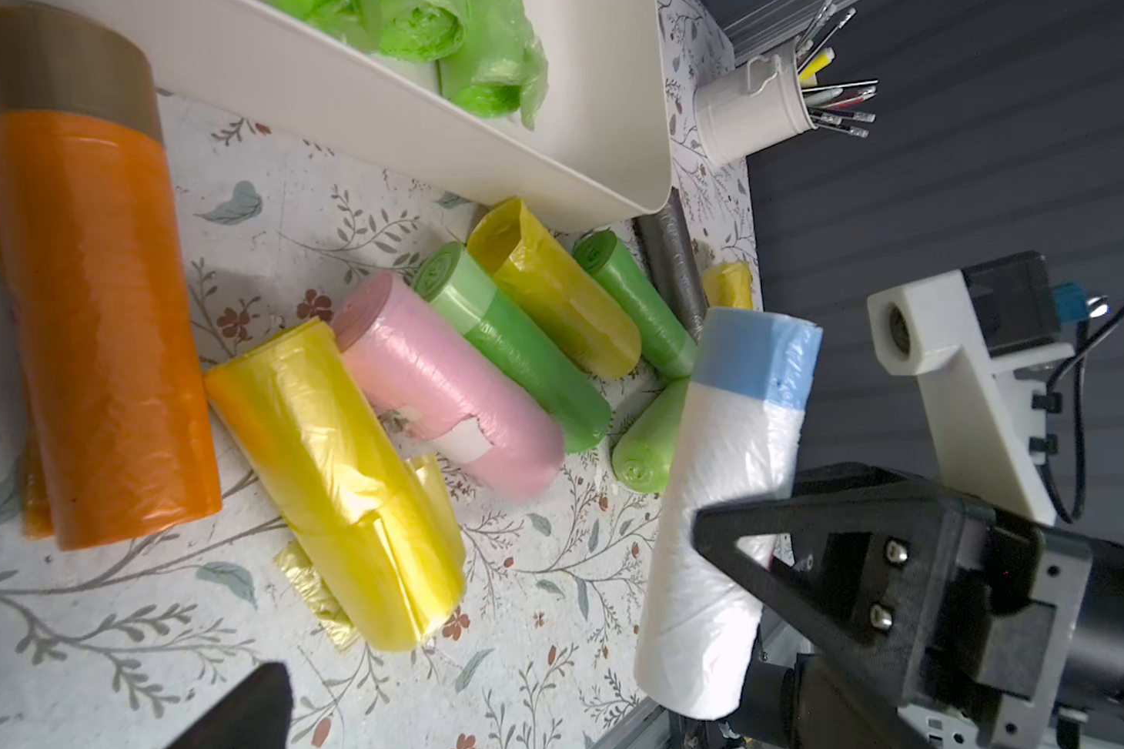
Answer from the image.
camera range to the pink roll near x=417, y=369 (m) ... 0.224
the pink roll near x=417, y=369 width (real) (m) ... 0.048
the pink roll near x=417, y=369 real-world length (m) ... 0.134
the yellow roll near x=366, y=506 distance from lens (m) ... 0.198
